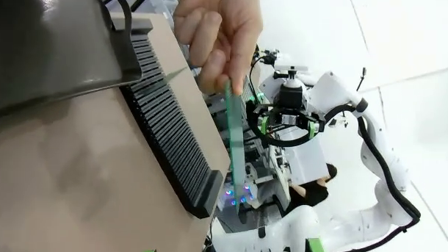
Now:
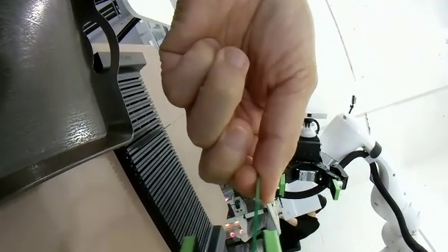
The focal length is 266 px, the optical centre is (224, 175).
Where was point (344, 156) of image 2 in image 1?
[330, 109]
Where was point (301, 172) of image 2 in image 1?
[283, 116]
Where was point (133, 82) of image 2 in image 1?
[142, 43]
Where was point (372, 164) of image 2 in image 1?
[360, 118]
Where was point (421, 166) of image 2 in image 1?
[433, 143]
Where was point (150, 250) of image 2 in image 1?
[151, 178]
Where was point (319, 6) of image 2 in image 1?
out of view
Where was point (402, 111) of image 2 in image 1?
[416, 87]
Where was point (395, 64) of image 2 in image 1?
[409, 39]
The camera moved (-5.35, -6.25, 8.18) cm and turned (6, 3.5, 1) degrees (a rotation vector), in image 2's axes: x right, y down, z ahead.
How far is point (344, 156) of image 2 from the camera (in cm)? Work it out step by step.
In image 1: (330, 109)
Lens distortion: too large to triangulate
Estimated depth ~ 61.4 cm
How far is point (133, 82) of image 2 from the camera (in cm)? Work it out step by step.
In image 1: (142, 43)
Lens distortion: too large to triangulate
Estimated depth ~ 49.4 cm
